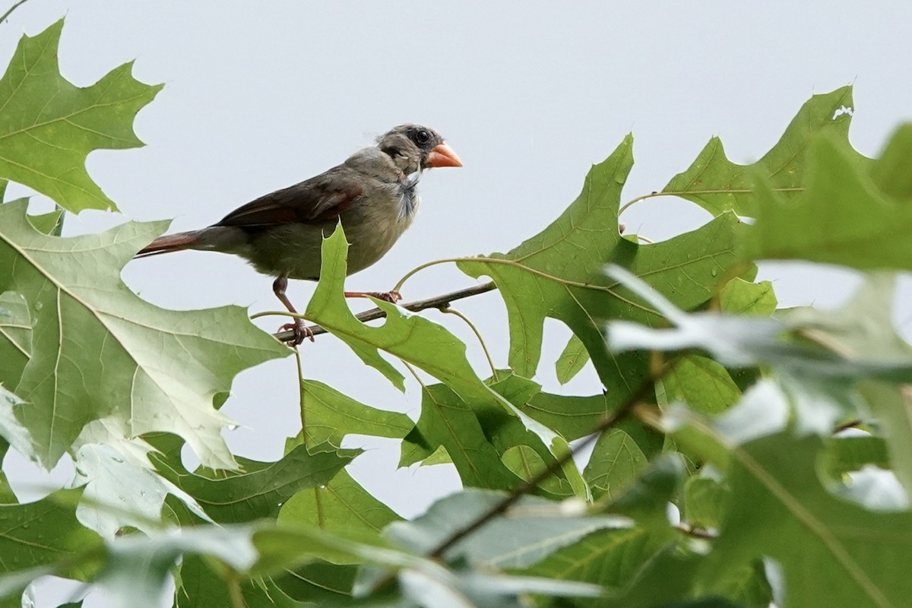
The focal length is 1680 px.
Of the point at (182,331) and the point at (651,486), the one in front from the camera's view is the point at (651,486).
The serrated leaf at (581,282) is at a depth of 38 inches.
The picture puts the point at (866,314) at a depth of 24 inches.
